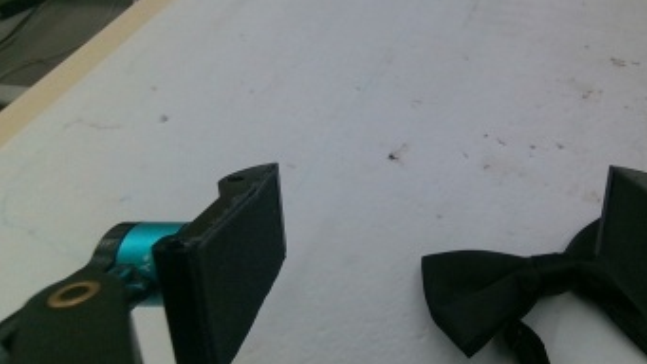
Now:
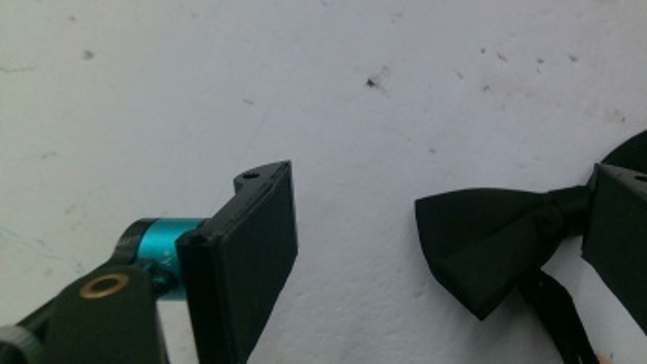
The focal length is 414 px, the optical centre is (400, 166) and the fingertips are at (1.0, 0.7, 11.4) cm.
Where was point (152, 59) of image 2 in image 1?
[215, 125]
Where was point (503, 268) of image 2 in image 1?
[489, 315]
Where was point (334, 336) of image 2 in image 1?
out of view
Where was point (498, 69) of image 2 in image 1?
[497, 151]
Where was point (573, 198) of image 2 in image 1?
[550, 262]
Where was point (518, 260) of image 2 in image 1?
[503, 310]
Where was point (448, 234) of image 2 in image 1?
[447, 285]
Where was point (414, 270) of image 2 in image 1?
[418, 315]
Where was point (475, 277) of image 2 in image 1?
[466, 322]
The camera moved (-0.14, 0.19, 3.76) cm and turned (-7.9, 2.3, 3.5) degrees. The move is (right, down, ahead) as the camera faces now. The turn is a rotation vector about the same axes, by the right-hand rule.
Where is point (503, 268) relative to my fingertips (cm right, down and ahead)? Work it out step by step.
Same point in image 1: (489, 315)
Lens distortion: small
With the camera's turn undone = (489, 315) rotated by (7.9, -2.3, -3.5) degrees = (476, 247)
Disparity in x = 476 − 503 = -27 px
Pixels from centre = 476 − 400 = 76 px
Depth = (focal length × move right − pixels from centre × move ahead) / disparity = (414 × (-0.14) − 76 × 3.76) / (-27) = (-57.96 − 285.76) / (-27) = -343.72 / (-27) = 12.7 cm
Right of the camera = (x − centre x) × depth / focal length = (503 − 400) × 12.7 / 414 = 3.2 cm
Down from the camera = (y − centre y) × depth / focal length = (268 − 166) × 12.7 / 414 = 3.1 cm
From the fingertips = (right, down, depth) − fingertips = (3.2, 3.1, 12.7) − (1.0, 0.7, 11.4) = (2.2, 2.4, 1.3) cm
Would the fingertips close on that exact spot? no
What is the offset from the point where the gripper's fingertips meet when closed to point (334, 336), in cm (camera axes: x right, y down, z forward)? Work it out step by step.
Same point in image 1: out of view, so can't triangulate
Estimated depth ≈ 14.3 cm
Right of the camera = (x − centre x) × depth / focal length = (334 − 400) × 14.3 / 414 = -2.3 cm
Down from the camera = (y − centre y) × depth / focal length = (336 − 166) × 14.3 / 414 = 5.9 cm
From the fingertips = (right, down, depth) − fingertips = (-2.3, 5.9, 14.3) − (1.0, 0.7, 11.4) = (-3.3, 5.2, 2.9) cm
Would the fingertips close on that exact spot? no
